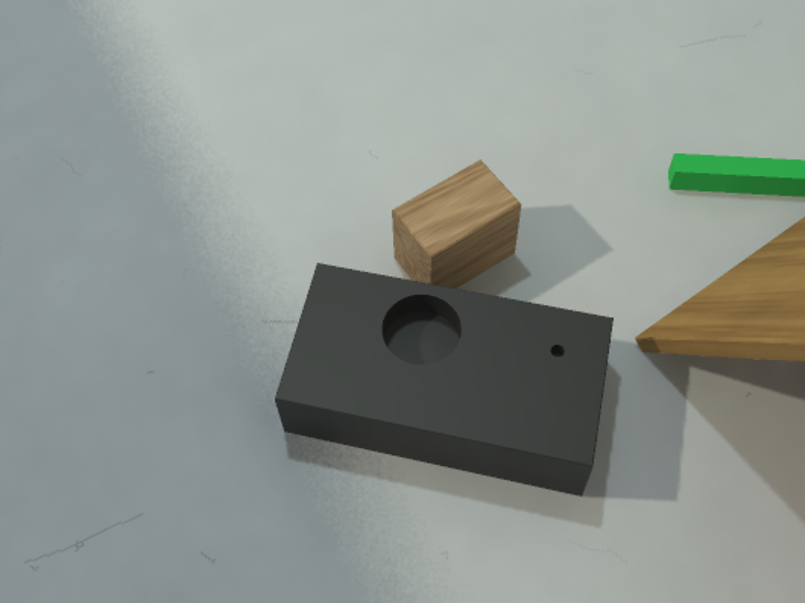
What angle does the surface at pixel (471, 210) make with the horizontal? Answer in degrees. 0
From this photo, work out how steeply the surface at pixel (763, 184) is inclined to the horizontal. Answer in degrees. 89
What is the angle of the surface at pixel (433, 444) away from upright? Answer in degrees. 0
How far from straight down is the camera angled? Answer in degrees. 29
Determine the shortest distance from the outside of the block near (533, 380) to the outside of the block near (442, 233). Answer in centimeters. 0.8
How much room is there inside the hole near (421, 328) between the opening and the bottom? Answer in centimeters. 1.4
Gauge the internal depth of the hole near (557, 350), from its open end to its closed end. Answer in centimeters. 0.5
